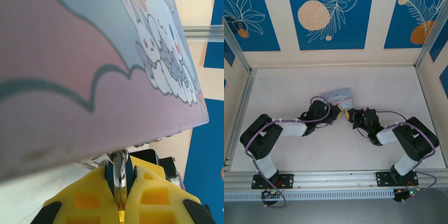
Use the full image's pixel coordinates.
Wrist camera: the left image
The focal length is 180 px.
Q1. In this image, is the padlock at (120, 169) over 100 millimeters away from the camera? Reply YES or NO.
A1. NO

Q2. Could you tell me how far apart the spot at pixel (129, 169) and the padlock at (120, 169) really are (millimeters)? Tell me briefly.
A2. The straight-line distance between the spot at pixel (129, 169) and the padlock at (120, 169) is 9 millimeters.

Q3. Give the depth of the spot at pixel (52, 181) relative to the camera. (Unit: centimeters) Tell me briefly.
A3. From the viewpoint of this photo, the spot at pixel (52, 181) is 19.9 centimeters away.

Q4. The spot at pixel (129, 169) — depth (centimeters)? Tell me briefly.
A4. The camera sees the spot at pixel (129, 169) at a depth of 8.3 centimeters.

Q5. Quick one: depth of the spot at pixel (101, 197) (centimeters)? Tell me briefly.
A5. The spot at pixel (101, 197) lies at roughly 6.9 centimeters from the camera.

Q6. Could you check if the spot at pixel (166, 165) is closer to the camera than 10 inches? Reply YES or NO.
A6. YES

